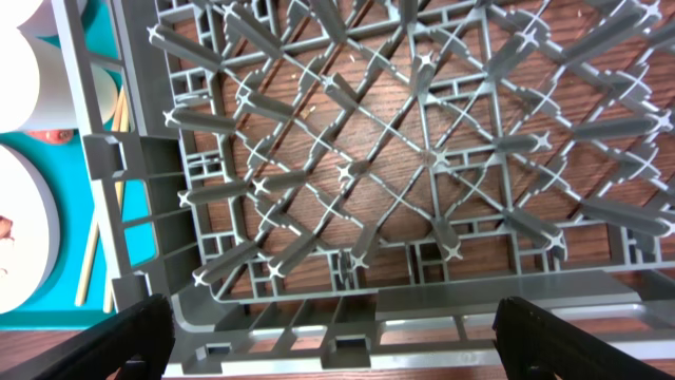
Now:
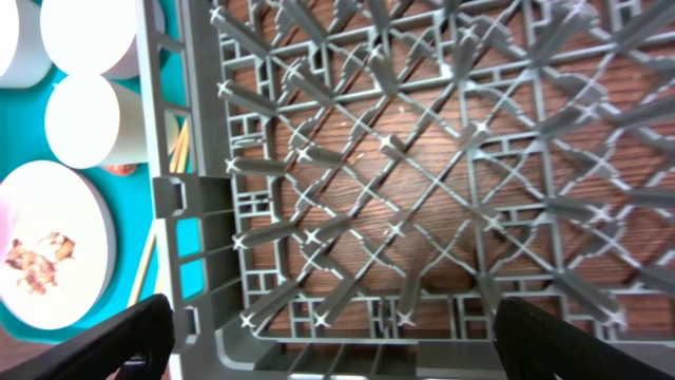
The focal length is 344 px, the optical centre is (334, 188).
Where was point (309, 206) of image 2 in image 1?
[263, 163]
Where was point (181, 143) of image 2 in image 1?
[121, 105]
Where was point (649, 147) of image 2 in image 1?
[590, 84]
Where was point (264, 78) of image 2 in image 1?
[205, 29]
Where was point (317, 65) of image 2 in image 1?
[262, 13]
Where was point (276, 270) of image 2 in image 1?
[233, 232]
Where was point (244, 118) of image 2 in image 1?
[187, 74]
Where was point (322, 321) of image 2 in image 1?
[276, 272]
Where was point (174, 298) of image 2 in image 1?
[120, 263]
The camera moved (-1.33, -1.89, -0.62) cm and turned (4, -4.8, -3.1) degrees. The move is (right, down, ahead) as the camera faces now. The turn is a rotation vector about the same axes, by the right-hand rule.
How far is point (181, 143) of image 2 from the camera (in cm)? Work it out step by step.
Match in image 1: (121, 105)
Lens distortion: small
With the camera's turn undone = (121, 105) rotated by (-4, 4.8, 3.1) degrees = (166, 123)
Shift in y = 123 - 143 = -20 px
Pixels from centre = 123 - 188 = -65 px
Depth = (focal length · move down - pixels from centre · move ahead) / shift = (344 · (-1.89) - (-65) · (-0.62)) / (-20) = (-650.16 - 40.3) / (-20) = -690.46 / (-20) = 34.5 cm
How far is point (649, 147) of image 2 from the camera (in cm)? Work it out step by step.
Match in image 1: (590, 84)
Lens distortion: small
With the camera's turn undone = (590, 84) rotated by (-4, 4.8, 3.1) degrees = (638, 119)
Shift in y = 119 - 147 = -28 px
Pixels from centre = 119 - 188 = -69 px
Depth = (focal length · move down - pixels from centre · move ahead) / shift = (344 · (-1.89) - (-69) · (-0.62)) / (-28) = (-650.16 - 42.78) / (-28) = -692.94 / (-28) = 24.7 cm
